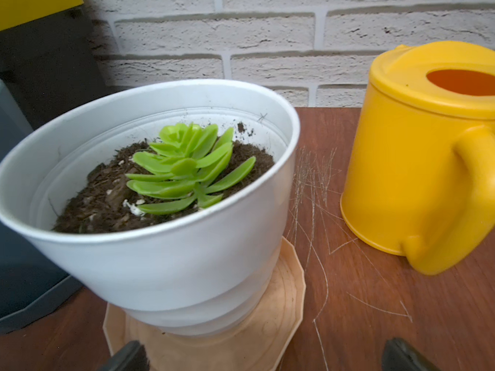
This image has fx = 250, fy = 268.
- My hand camera: how far up or down to the white pot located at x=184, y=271 from my aim?
- 1.3 inches up
- What horizontal-and-vertical displacement aligns the gripper with the yellow watering can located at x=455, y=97?
- 3.8 inches to the right, 3.2 inches up
- How much left-right adjustment before the fingers are lined up with the green succulent?
- 1.6 inches to the left
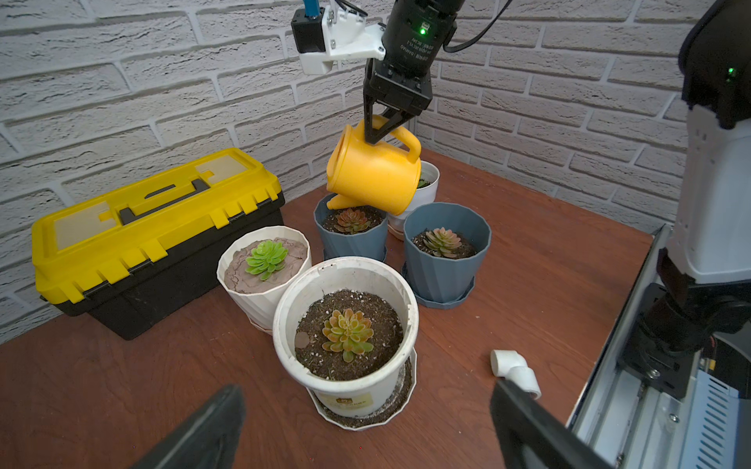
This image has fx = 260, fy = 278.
- How much left-right adjustment before the fingers are lined up with the blue pot located at x=442, y=277?
- 4.4 inches to the right
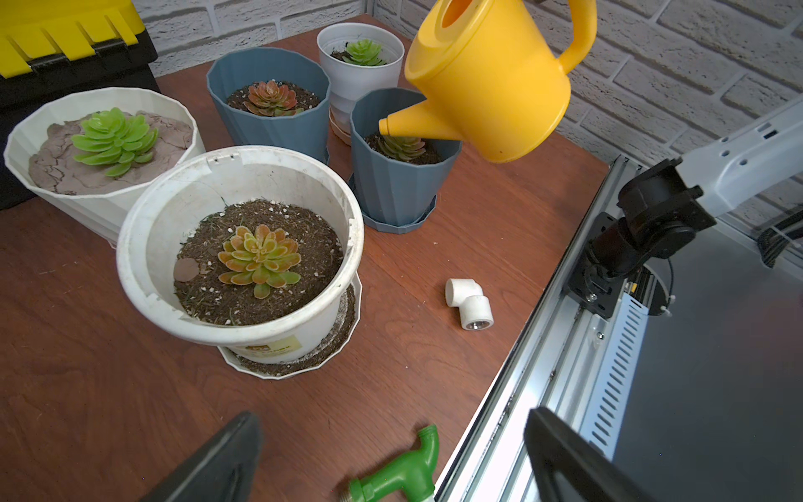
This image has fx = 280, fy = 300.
- How much left-right adjustment before the fingers are lined up with the spout located at x=419, y=121?
- 0.9 inches to the right
